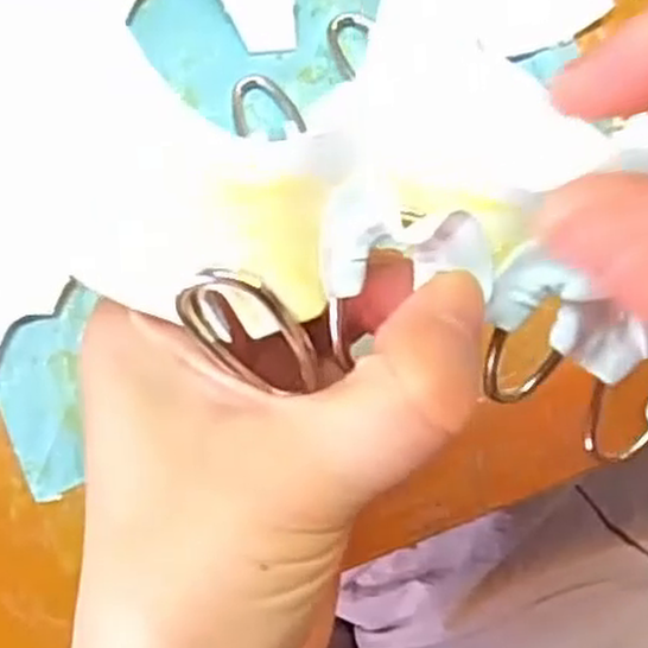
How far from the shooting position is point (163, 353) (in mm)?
173

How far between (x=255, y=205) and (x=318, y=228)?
13 mm

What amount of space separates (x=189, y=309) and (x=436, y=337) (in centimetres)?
4.4

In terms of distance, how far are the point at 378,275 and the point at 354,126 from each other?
0.096ft

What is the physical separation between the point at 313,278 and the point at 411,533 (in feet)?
0.423

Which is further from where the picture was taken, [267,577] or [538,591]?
[538,591]

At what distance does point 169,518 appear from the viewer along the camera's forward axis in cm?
16.3

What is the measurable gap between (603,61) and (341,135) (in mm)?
44

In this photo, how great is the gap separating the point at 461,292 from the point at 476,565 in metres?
0.234

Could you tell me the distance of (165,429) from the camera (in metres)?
0.169

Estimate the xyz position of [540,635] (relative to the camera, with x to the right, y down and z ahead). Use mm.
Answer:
(93, 135, 393)

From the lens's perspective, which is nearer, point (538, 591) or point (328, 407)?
point (328, 407)

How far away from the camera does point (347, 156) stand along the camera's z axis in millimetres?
159

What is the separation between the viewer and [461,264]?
16.3 cm

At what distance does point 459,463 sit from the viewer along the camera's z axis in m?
0.265

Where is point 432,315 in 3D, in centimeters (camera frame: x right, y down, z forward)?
(1.8, -0.1, 15.5)

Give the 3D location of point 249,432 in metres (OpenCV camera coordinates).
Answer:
(-0.013, 0.019, 0.162)

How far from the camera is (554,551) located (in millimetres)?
383

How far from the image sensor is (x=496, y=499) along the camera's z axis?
0.866 feet

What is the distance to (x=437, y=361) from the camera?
14.8 cm
